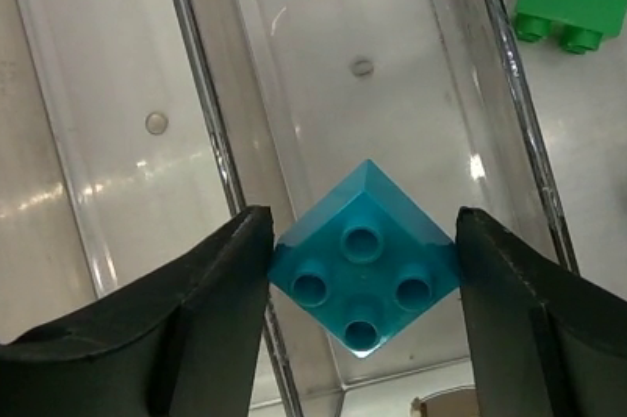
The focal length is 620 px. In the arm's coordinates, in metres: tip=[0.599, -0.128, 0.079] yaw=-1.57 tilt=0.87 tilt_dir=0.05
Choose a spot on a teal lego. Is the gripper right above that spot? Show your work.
Teal lego: pixel (365, 269)
Going straight down, the gripper lands at: (362, 219)
Gap right in the picture ≈ 0.001 m
Gap up in the picture ≈ -0.010 m
Picture right, in the arm's axes = (cos(yaw), sin(yaw)) = (cos(-1.57), sin(-1.57)) = (0.001, -1.000)
Picture up, in the arm's axes = (-sin(yaw), cos(yaw)) = (1.000, 0.001)
Move = gap right × picture right + gap up × picture up = 0.001 × (0.001, -1.000) + (-0.010) × (1.000, 0.001) = (-0.010, -0.001) m
Goal = tip + move = (0.599, -0.128) + (-0.010, -0.001) = (0.589, -0.129) m
Length of the move = √((-0.010)² + (-0.001)²) = 0.010 m
Lined up (within 0.02 m)? 0.010 < 0.02, so yes
